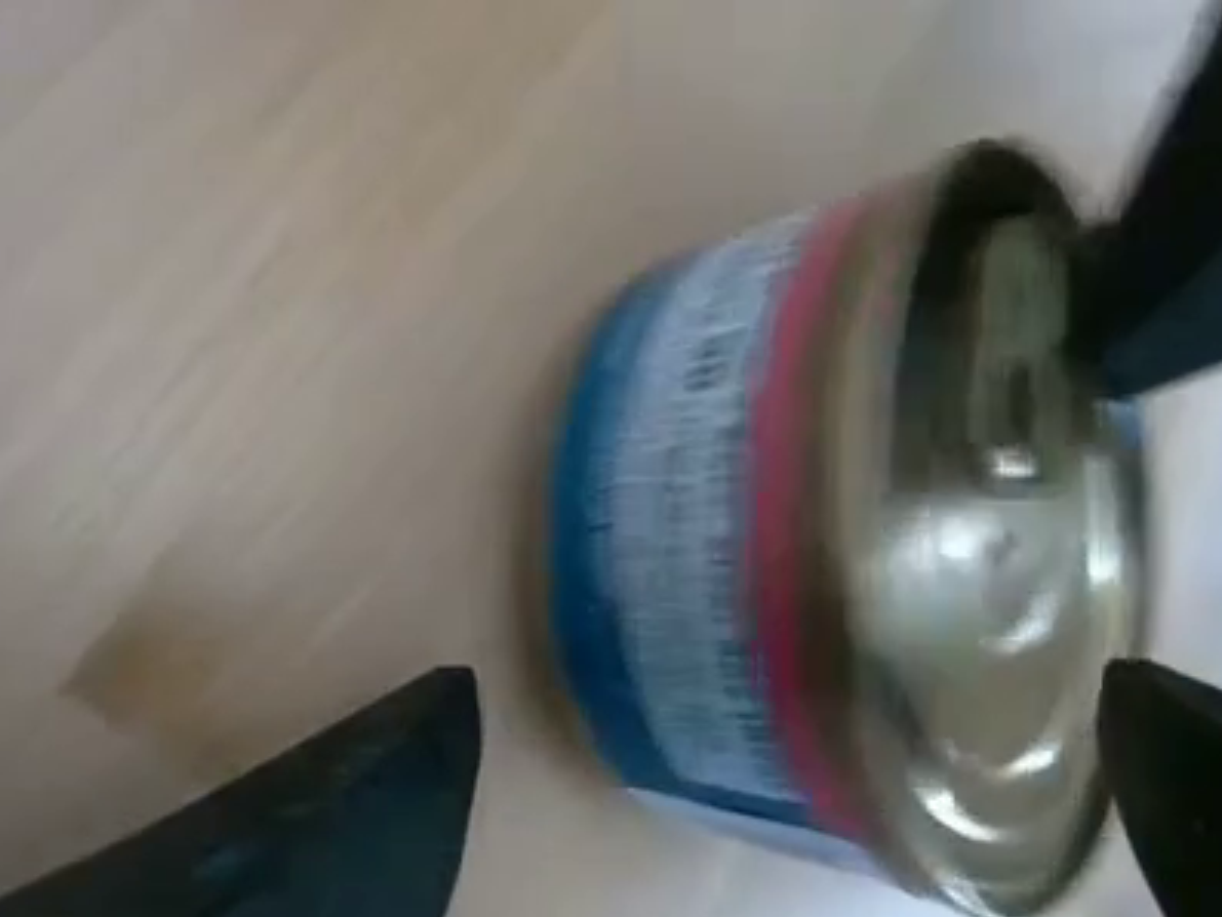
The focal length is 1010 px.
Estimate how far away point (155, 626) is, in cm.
9.3
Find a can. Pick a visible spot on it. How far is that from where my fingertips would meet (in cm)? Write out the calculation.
Where the fingertips would meet: at (788, 728), depth ≈ 10.9 cm
Can: at (844, 512), depth ≈ 9.7 cm
Forward = object depth - fingertip depth = 9.7 - 10.9 = -1.2 cm
Right of the fingertips ≈ 0.4 cm
Down from the fingertips ≈ -2.3 cm
Straight-line distance = √(forward² + right² + down²) = √((-1.2)² + 0.4² + (-2.3)²) = 2.6 cm
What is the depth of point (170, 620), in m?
0.094
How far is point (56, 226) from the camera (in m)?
0.086
